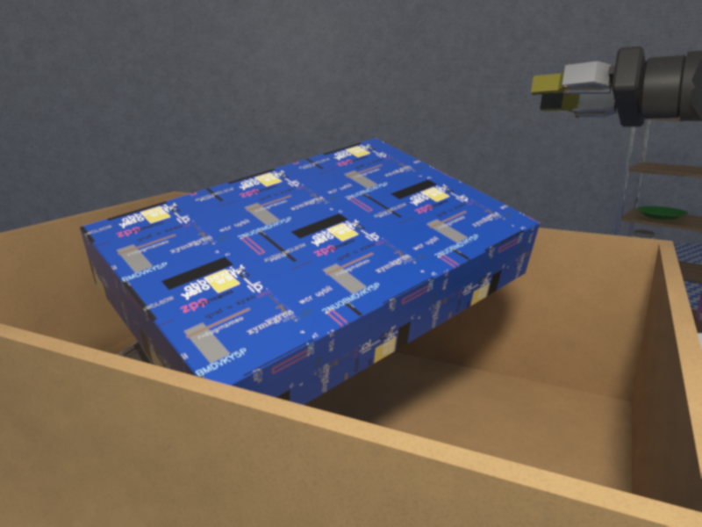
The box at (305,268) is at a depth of thirty-eight centimetres.
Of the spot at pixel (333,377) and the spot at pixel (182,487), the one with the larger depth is the spot at pixel (333,377).
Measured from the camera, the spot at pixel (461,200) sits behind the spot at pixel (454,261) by seven centimetres.
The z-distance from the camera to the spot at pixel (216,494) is twenty-eight centimetres.
